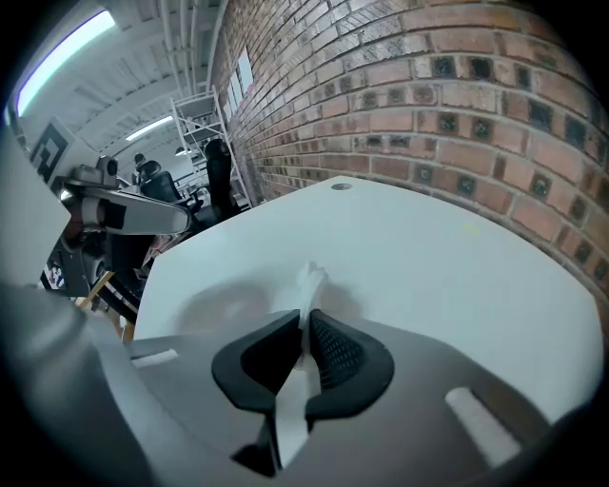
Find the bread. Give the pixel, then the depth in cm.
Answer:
No bread in view, so I can't say.
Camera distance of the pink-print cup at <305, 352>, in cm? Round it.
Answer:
This image doesn't seem to have a pink-print cup in it.
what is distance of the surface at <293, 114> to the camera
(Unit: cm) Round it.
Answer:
50 centimeters
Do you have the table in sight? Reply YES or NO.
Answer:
YES
